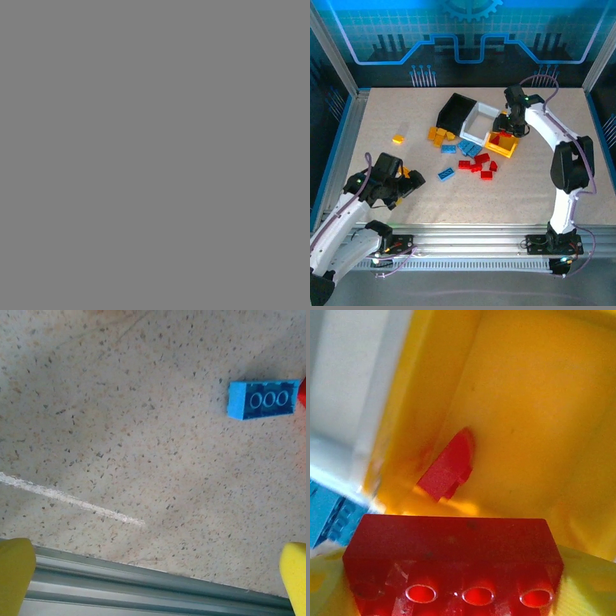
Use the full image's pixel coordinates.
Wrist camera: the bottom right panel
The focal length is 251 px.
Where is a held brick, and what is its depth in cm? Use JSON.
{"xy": [451, 558], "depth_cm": 7.1}
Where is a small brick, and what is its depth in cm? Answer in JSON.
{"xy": [447, 466], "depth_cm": 16.1}
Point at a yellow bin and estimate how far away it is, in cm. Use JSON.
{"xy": [550, 406], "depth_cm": 16.8}
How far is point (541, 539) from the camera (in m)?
0.076
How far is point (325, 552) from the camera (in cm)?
25.5
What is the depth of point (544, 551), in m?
0.072
